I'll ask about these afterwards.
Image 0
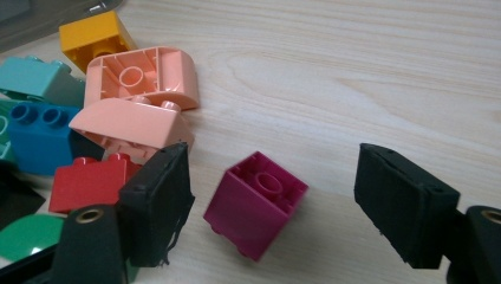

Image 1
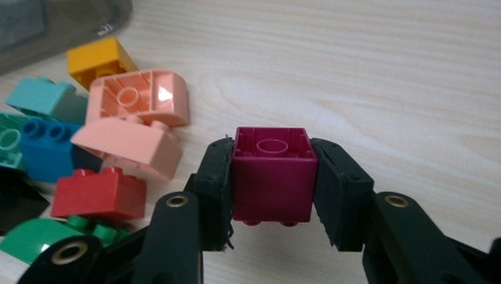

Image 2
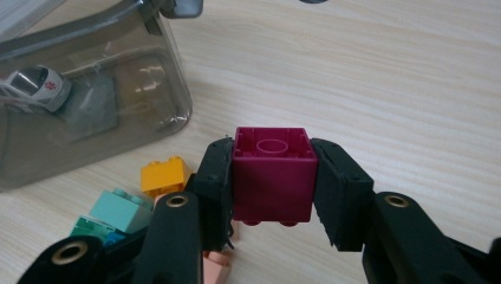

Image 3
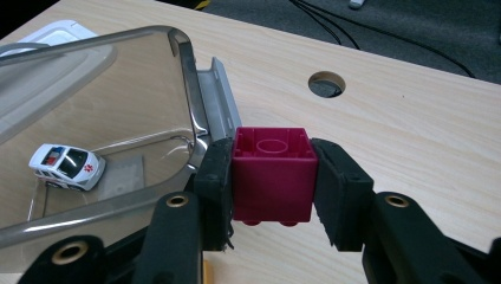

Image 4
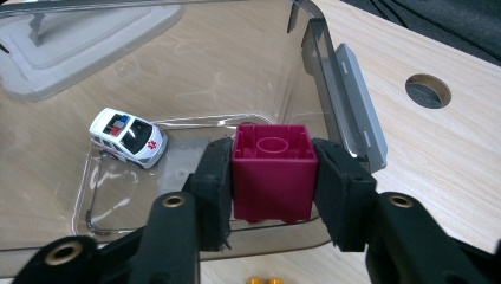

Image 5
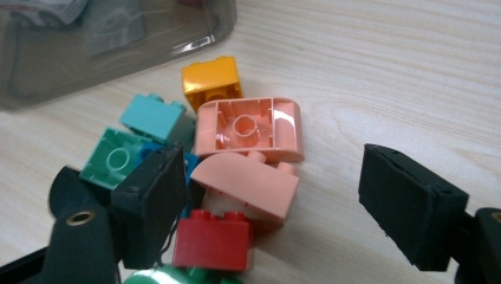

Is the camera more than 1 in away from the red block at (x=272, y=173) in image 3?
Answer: yes
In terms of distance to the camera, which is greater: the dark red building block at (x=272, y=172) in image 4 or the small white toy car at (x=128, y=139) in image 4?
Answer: small white toy car
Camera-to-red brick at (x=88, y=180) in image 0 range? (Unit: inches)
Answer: 4.2
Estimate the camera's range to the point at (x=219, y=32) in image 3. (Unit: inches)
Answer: 16.6
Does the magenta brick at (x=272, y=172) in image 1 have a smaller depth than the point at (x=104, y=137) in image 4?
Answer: yes
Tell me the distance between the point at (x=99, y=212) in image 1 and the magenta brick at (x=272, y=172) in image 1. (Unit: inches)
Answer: 3.5
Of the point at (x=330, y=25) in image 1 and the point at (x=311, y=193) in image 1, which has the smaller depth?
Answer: point at (x=311, y=193) in image 1
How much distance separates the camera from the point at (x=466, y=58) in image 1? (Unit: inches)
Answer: 6.9
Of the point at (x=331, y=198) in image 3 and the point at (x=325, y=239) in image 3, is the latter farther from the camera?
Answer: yes
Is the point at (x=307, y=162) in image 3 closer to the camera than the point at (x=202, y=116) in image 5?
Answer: yes
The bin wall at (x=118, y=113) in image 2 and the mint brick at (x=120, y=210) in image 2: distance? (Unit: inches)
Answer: 4.4
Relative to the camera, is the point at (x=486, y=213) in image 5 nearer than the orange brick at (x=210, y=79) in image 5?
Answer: yes
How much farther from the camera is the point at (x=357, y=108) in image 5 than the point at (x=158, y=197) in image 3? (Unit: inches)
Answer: 0.9
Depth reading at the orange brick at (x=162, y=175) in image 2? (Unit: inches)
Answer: 7.2
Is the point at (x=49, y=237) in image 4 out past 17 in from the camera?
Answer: no
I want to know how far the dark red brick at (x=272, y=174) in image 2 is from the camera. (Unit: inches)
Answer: 3.5
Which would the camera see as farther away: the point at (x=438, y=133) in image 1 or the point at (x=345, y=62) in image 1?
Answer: point at (x=345, y=62) in image 1
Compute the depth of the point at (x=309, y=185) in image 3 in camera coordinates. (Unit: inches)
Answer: 3.6
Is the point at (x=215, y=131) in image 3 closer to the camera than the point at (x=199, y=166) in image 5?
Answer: no
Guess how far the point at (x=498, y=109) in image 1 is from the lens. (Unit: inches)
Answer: 6.3
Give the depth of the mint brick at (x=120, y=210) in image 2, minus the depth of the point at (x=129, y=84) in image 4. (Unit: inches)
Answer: -3.0
